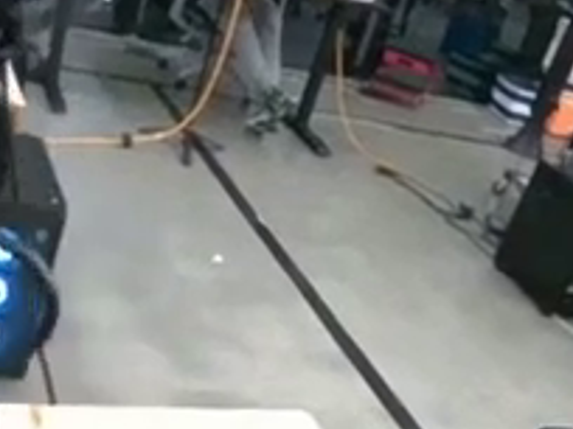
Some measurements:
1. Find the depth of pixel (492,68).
5.67 m
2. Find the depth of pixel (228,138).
4.27 m
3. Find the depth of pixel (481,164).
4.82 m
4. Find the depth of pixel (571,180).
3.47 m
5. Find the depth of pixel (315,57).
4.53 m
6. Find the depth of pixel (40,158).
2.17 m
